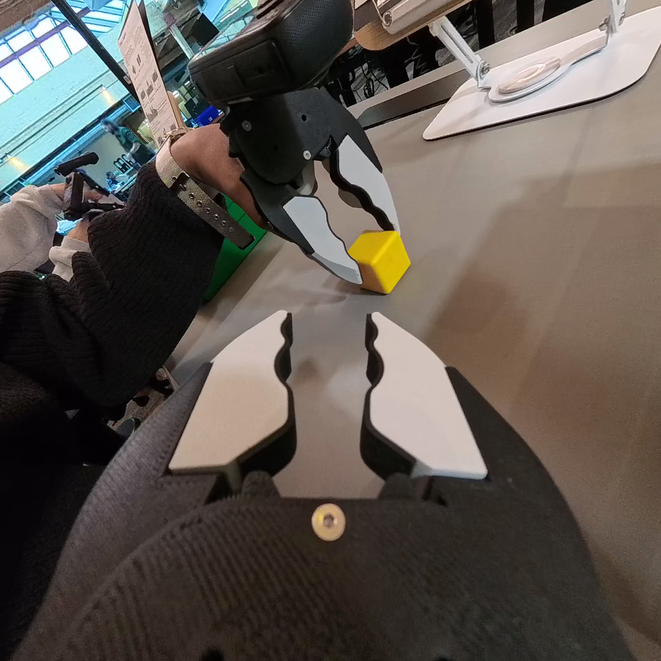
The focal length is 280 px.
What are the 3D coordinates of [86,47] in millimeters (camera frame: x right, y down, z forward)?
(-3907, -4542, 4448)

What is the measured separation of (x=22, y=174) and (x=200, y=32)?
4769 mm

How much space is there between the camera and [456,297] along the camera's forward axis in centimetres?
22.3

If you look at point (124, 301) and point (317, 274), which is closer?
point (124, 301)

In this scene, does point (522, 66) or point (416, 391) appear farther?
point (522, 66)

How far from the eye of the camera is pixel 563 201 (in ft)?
0.736

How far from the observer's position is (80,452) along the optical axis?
25.3 centimetres

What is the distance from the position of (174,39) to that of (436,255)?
23.251 feet

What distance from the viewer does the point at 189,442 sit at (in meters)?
0.068

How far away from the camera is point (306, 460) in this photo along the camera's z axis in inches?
8.09

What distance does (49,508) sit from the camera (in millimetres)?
197

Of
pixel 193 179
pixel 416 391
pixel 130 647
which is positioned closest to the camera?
pixel 130 647

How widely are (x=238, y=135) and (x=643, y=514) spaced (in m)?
0.283

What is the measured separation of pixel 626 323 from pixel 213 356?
0.374 m

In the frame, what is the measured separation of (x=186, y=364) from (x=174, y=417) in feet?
1.122

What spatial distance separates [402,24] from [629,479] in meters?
0.444

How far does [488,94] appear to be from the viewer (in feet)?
1.256

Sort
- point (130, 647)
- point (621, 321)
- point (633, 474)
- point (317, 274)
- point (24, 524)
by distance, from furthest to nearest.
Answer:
point (317, 274), point (24, 524), point (621, 321), point (633, 474), point (130, 647)

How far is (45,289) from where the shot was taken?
27.4 centimetres

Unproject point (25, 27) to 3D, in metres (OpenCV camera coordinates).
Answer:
(-4.493, -4.467, 4.082)

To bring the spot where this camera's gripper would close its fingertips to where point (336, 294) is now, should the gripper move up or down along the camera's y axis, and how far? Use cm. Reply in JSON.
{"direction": "up", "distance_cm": 3.2}

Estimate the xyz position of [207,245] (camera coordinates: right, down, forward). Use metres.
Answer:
(-0.127, -0.087, 0.284)

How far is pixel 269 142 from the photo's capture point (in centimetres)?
18.6

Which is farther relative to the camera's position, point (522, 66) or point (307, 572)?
point (522, 66)

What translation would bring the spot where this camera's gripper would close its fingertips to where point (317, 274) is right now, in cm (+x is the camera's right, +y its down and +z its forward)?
(-1.5, -6.3, 19.8)

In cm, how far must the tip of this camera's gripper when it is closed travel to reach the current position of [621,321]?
16.6

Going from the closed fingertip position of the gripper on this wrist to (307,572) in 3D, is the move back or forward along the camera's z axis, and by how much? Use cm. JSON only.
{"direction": "back", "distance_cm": 10.1}
